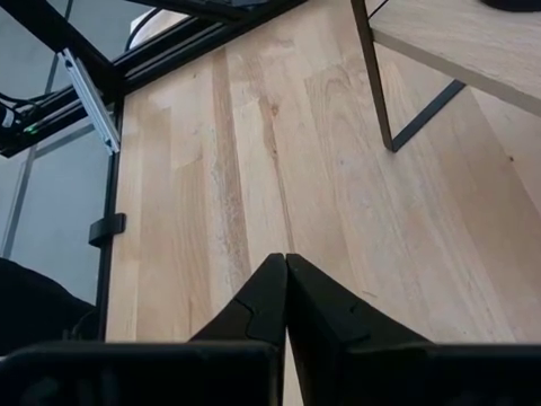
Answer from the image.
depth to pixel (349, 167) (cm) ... 35.5
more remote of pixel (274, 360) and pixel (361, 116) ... pixel (361, 116)
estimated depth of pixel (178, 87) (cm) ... 51.8
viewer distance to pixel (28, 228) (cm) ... 195.9
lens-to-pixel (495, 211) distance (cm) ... 28.9
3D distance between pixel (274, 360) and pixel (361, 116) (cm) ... 36.3
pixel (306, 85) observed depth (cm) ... 42.0
